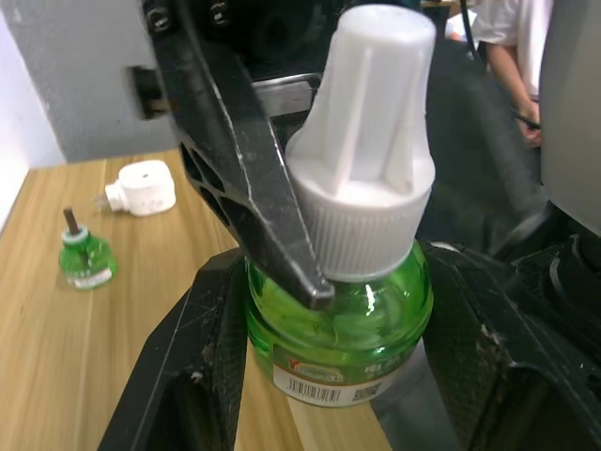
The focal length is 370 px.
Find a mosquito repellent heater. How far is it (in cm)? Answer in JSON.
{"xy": [139, 189], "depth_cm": 37.4}
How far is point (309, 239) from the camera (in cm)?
6.7
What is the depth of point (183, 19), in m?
0.081
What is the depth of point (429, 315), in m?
0.076
